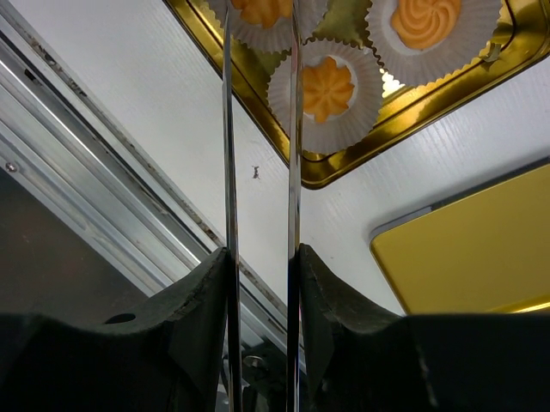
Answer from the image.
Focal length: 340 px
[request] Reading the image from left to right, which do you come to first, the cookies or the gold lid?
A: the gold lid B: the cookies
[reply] B
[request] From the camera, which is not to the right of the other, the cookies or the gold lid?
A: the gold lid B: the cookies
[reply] B
